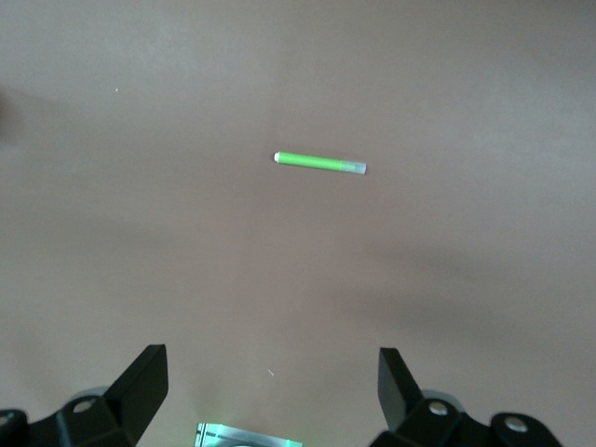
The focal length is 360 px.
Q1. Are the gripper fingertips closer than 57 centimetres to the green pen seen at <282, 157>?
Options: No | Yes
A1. Yes

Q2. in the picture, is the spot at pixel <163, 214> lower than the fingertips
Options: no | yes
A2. no

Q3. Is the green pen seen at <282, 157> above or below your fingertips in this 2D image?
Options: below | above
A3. above

